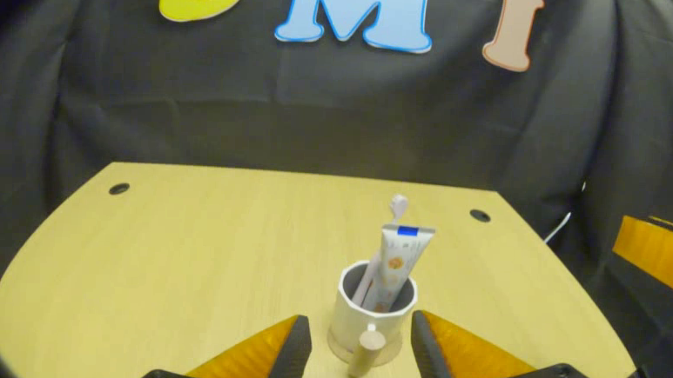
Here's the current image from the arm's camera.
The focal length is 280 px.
What is the distance between the surface at (413, 155) and the surface at (402, 182), measured point to point?
~85 mm
I'd like the distance from the camera to the surface at (402, 182).
~690 mm
If I'm looking through this camera, how far away is the surface at (471, 31)?
~471 mm
In this picture, how far from the camera is the surface at (413, 155)?
~645 mm
So how far is the surface at (430, 92) from the surface at (471, 31)?
~199 mm
Please verify whether the lens is less than 700 mm from the surface at (490, 115).
yes
